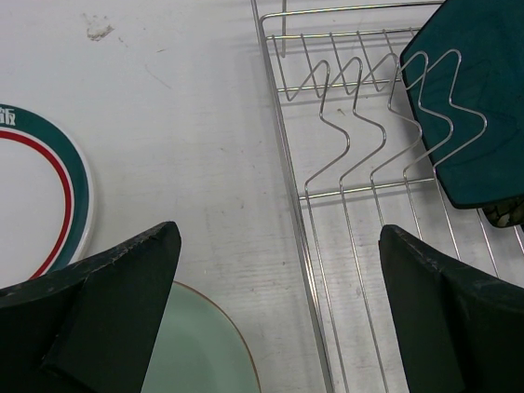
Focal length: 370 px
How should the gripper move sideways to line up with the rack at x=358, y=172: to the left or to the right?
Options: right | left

right

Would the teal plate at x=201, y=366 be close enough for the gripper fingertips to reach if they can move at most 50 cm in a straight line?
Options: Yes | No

Yes

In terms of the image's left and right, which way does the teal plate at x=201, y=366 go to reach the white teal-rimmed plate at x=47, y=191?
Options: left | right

left

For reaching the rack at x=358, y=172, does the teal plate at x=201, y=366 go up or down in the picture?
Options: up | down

up

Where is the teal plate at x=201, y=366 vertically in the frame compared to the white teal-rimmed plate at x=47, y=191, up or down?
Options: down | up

down

